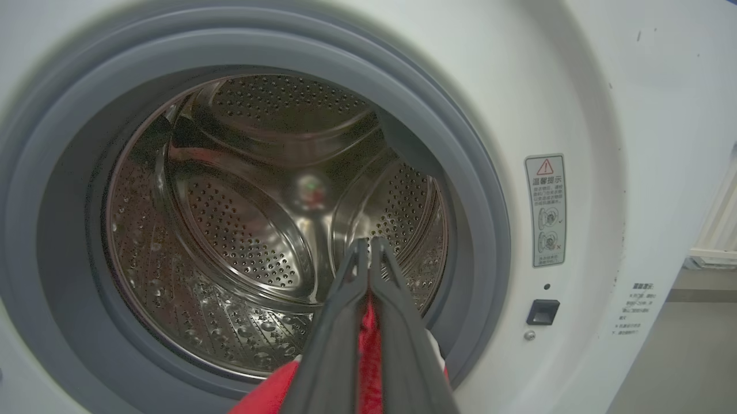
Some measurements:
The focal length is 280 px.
nearer of point x=557, y=52 and point x=132, y=367 = Point x=557, y=52
point x=216, y=47 depth estimate = 14.7 cm
point x=542, y=291/point x=266, y=31 farther from lens = Point x=542, y=291
point x=564, y=204 depth estimate = 18.7 cm
distance camera to point x=117, y=33 = 14.0 cm
